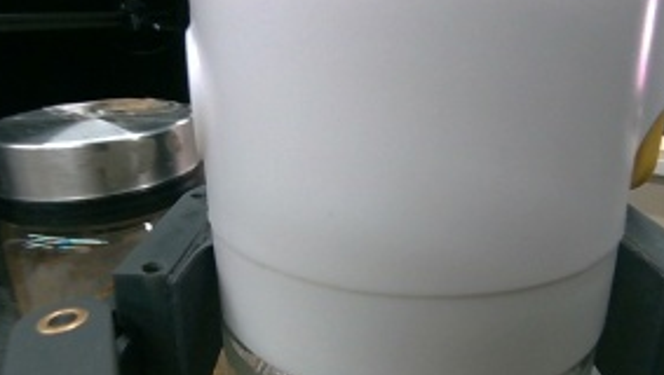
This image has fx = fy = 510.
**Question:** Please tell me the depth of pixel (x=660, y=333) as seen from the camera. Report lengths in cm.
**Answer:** about 7.1cm

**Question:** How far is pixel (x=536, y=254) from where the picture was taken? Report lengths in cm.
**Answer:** about 6.1cm

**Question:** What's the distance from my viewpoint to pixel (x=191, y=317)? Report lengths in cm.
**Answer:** about 7.7cm

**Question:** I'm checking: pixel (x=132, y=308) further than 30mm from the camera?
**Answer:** yes

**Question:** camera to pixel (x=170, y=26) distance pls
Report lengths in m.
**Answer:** about 1.310m

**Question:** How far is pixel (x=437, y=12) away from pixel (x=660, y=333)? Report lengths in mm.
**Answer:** about 57mm

